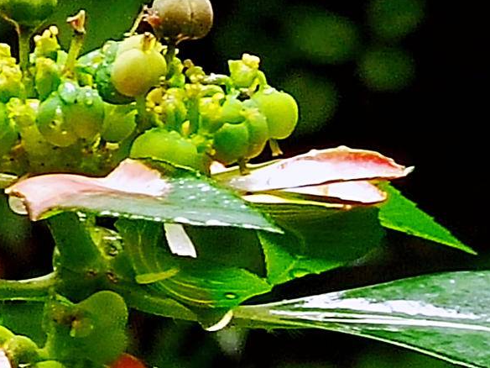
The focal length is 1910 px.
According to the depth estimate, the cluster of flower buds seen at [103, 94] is 16.9 cm from the camera.
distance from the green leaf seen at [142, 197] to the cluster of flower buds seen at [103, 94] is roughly 1.8 cm
